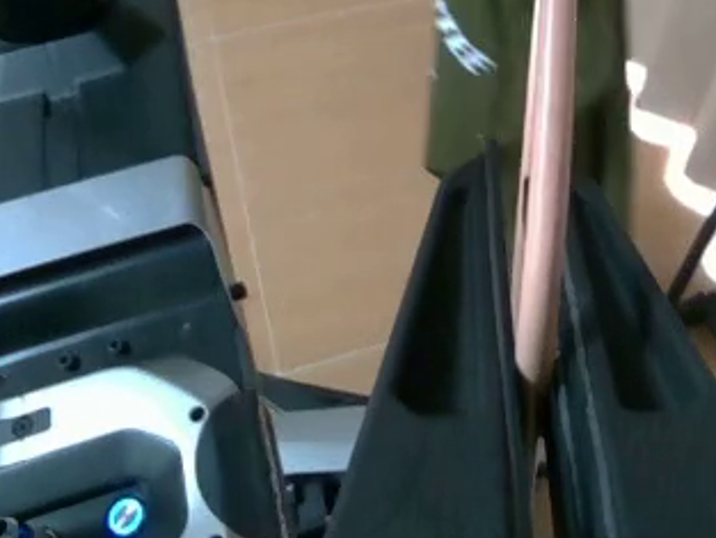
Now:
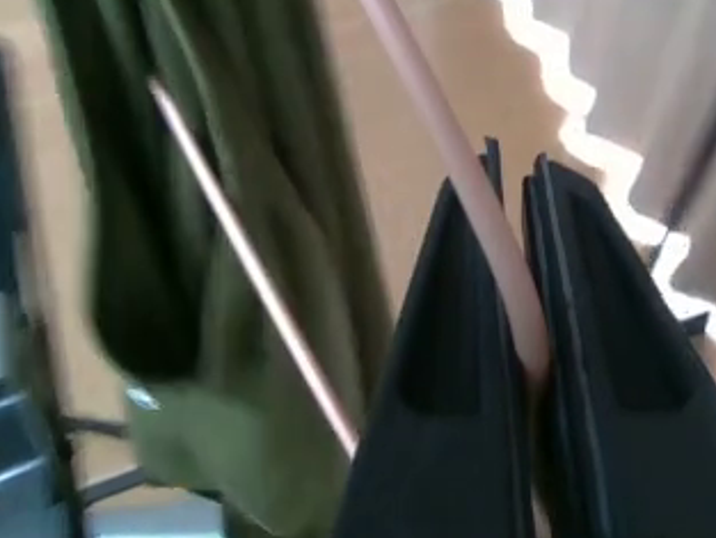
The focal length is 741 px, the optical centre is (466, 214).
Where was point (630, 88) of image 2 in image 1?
[692, 61]
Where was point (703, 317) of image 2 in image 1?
out of view
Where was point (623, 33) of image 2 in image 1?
[690, 5]
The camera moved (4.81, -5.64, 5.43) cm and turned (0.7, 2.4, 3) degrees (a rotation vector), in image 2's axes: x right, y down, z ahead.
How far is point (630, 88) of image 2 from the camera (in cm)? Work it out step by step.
Match in image 1: (692, 61)
Lens distortion: small
Corrected for the turn = (692, 61) rotated by (-0.7, -2.4, -3) degrees = (650, 61)
Shift in y = 61 - 88 = -27 px
Pixels from centre = 61 - 214 = -153 px
Depth = (focal length * move down - pixels from centre * move ahead) / shift = (741 * (-5.64) - (-153) * 5.43) / (-27) = (-4179.24 - (-830.79)) / (-27) = -3348.45 / (-27) = 124.0 cm
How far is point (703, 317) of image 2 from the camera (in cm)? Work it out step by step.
Match in image 1: out of view, so can't triangulate
Depth by eye ~ 114.5 cm
